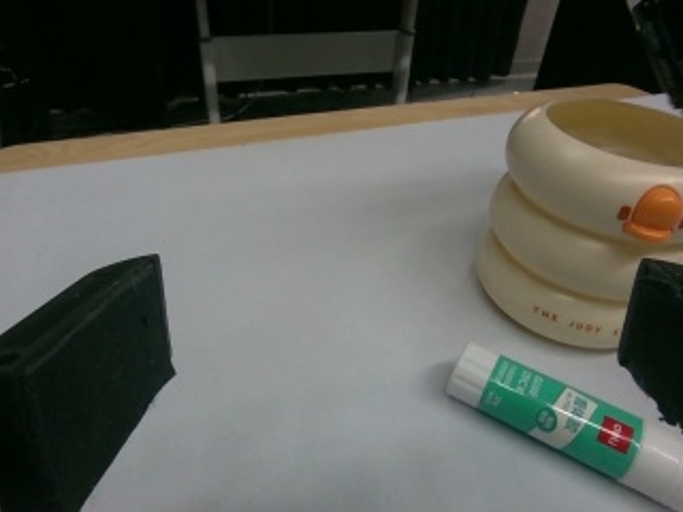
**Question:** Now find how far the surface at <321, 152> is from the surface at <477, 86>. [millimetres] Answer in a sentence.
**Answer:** The distance separating the surface at <477, 86> and the surface at <321, 152> is roughly 2466 mm.

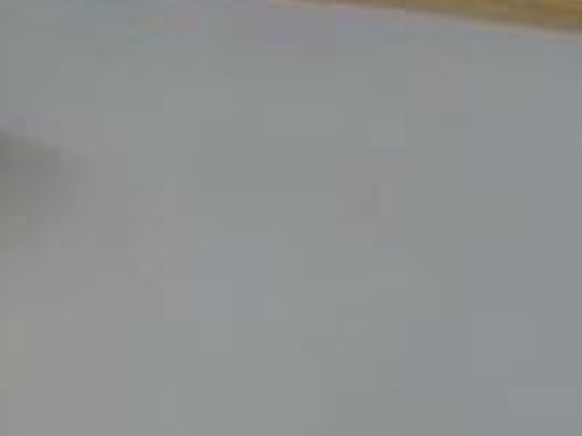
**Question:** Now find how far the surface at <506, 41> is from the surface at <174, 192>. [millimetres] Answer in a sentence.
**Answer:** The distance separating the surface at <174, 192> and the surface at <506, 41> is roughly 162 mm.

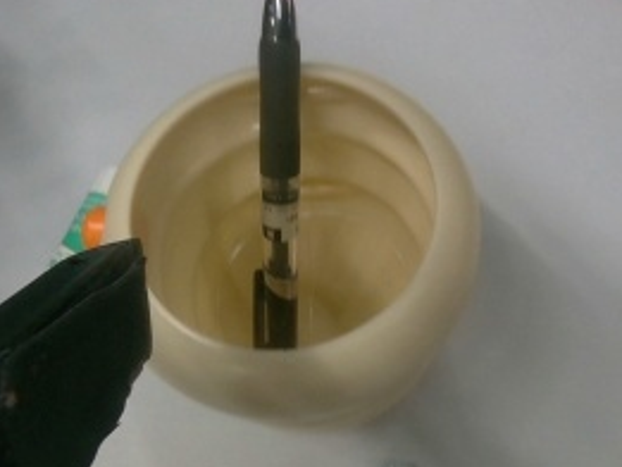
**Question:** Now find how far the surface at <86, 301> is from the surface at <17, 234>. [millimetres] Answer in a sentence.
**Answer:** The distance separating the surface at <17, 234> and the surface at <86, 301> is roughly 208 mm.

